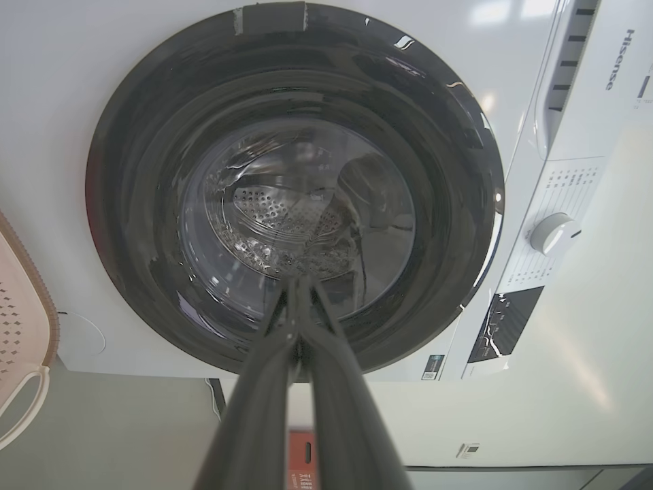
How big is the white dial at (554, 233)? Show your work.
Physical size ≈ 5.7 cm
Edges: (540, 252), (569, 216)
Size in pixels = √((569 − 540)² + (252 − 216)²) = 46 px
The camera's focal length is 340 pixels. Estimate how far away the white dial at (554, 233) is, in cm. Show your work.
Depth = focal length × physical size ÷ size in pixels = 340 × 5.7 ÷ 46 = 42.1 cm
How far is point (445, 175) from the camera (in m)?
0.366
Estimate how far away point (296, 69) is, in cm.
32.7
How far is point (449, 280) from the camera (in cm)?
42.8
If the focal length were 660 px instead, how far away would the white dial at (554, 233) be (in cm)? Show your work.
Depth = focal length × physical size ÷ size in pixels = 660 × 5.7 ÷ 46 = 81.8 cm
